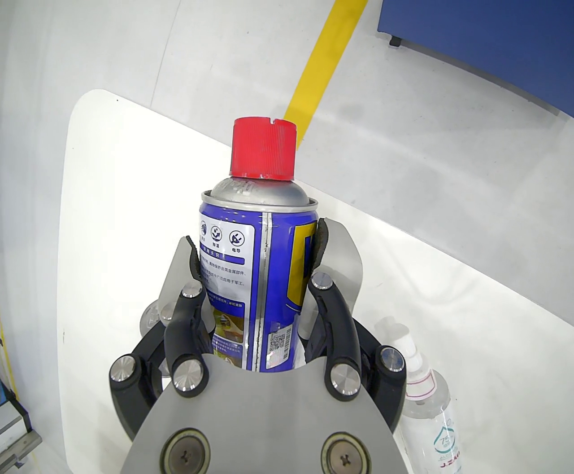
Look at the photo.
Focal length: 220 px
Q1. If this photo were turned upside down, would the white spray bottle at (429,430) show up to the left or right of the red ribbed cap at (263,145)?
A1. Left.

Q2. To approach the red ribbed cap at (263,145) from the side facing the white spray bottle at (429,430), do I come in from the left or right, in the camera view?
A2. Right.

